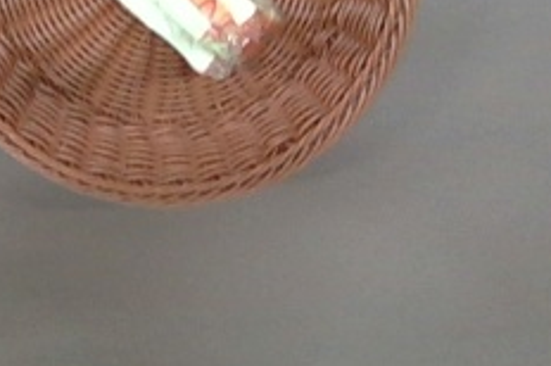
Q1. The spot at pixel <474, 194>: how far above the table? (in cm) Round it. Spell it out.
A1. zero centimetres

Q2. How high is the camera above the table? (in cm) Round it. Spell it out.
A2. fifty-eight centimetres

